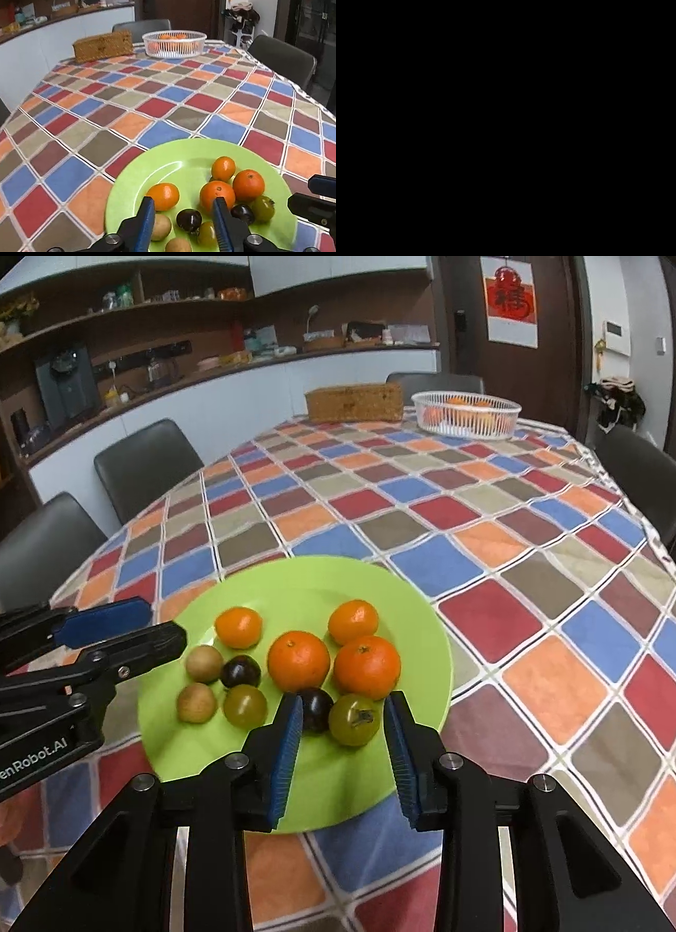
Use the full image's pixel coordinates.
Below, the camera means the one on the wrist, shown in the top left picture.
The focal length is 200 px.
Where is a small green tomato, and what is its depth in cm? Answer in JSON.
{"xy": [207, 234], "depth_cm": 17.9}
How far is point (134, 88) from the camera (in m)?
0.474
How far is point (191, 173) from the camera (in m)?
0.264
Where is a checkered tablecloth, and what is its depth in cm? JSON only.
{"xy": [153, 100], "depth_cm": 42.6}
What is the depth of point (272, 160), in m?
0.291
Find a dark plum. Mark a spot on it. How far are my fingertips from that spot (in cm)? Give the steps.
Where the fingertips would meet: pixel (183, 203), depth ≈ 13.1 cm
Dark plum: pixel (189, 219), depth ≈ 19.1 cm
Forward = object depth - fingertip depth = 19.1 - 13.1 = 6.0 cm
Right of the fingertips ≈ 0.6 cm
Down from the fingertips ≈ 3.2 cm
Straight-line distance = √(forward² + right² + down²) = √(6.0² + 0.6² + 3.2²) = 6.8 cm
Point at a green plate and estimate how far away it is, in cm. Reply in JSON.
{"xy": [127, 191], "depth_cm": 22.6}
